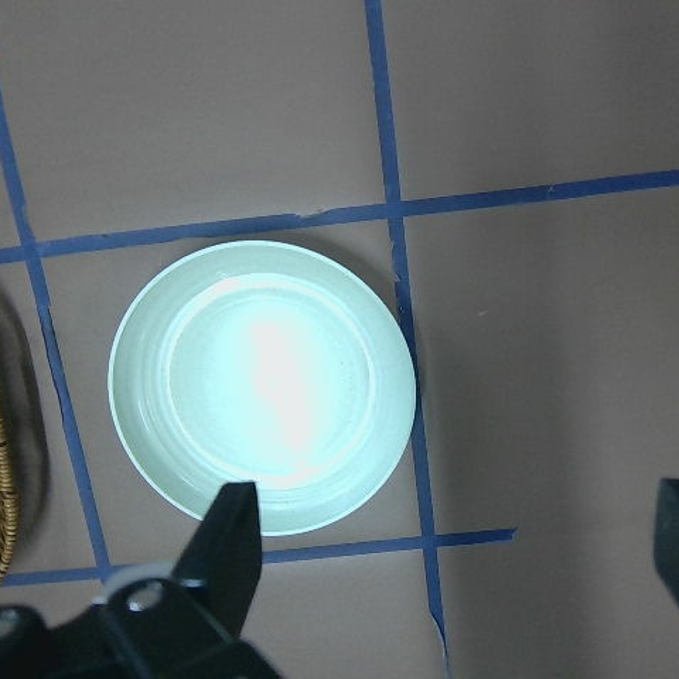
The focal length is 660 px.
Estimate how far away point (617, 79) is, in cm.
40.4
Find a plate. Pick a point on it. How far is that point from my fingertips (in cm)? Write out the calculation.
Where the fingertips would meet: pixel (456, 498), depth ≈ 15.9 cm
Plate: pixel (260, 368), depth ≈ 44.1 cm
Ahead = object depth − fingertip depth = 44.1 − 15.9 = 28.2 cm
Right of the fingertips ≈ -11.0 cm
Down from the fingertips ≈ -1.8 cm
Total distance = √(ahead² + right² + down²) = √(28.2² + (-11.0)² + (-1.8)²) = 30.3 cm
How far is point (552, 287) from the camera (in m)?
0.43
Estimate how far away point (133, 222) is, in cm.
42.5
